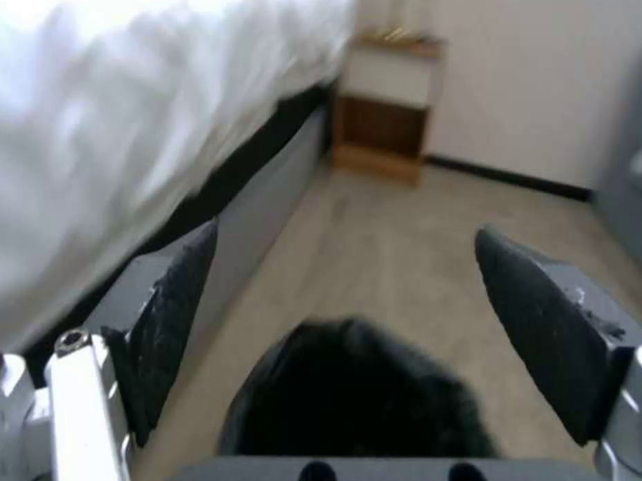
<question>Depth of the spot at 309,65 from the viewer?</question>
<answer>Approximately 106.2 centimeters.</answer>
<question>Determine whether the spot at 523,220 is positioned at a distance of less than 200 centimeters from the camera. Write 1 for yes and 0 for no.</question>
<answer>1</answer>
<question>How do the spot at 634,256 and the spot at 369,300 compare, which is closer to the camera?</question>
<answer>The spot at 369,300.</answer>
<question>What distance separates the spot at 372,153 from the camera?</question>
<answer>Approximately 155.9 centimeters.</answer>
